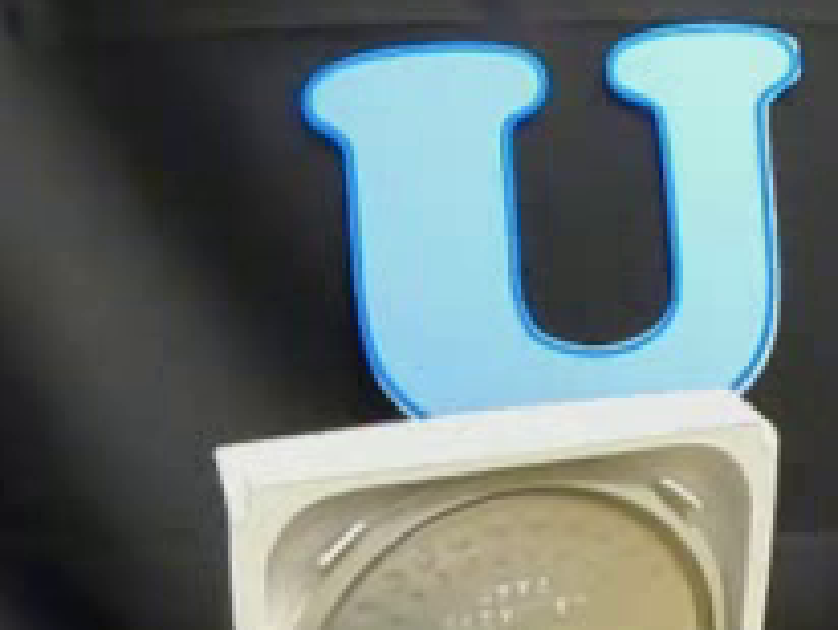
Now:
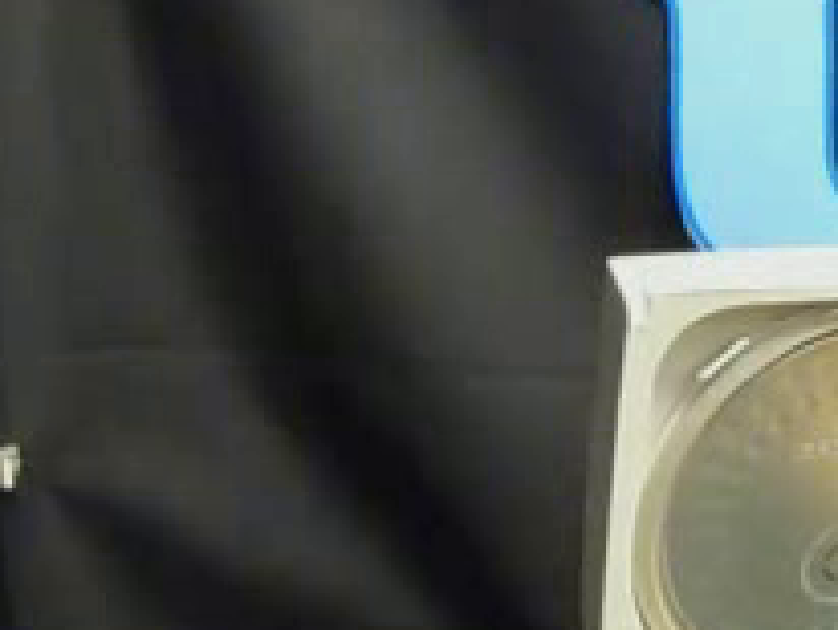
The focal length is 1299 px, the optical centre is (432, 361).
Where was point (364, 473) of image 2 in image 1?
out of view
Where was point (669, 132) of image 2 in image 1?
[352, 282]
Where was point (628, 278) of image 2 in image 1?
[235, 471]
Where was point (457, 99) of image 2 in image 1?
[136, 256]
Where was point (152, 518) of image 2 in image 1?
out of view
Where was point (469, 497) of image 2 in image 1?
out of view
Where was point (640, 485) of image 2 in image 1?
out of view
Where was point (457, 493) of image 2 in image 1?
out of view
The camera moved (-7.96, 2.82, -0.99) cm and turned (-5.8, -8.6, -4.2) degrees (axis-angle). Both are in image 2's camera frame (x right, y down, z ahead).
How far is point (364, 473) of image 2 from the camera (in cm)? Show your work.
Same point in image 1: out of view, so can't triangulate
Depth by eye ~ 96.5 cm
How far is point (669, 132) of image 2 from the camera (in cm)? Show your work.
Same point in image 1: (352, 282)
Lens distortion: too large to triangulate
Depth by eye ~ 87.4 cm
